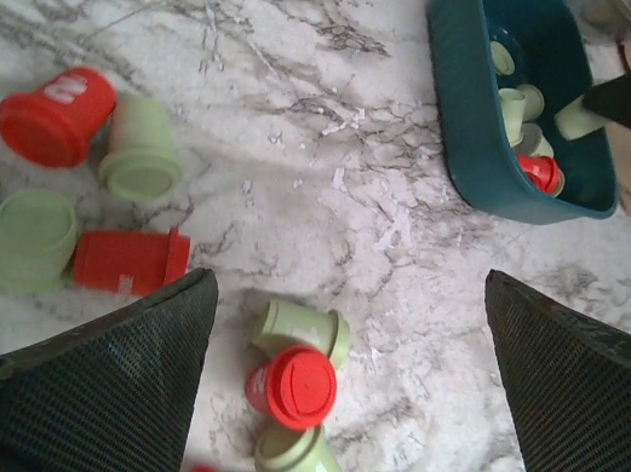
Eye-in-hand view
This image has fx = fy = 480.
Input: To set a cup down right next to the pale mint-green tapered coffee capsule located at (33, 237), which side of the image should it go on, left or right?
Output: left
Input: If the goal is to get the pale mint-green tapered coffee capsule located at (33, 237) farther from the photo's vertical midline, should I tap its right or left side?
Output: right
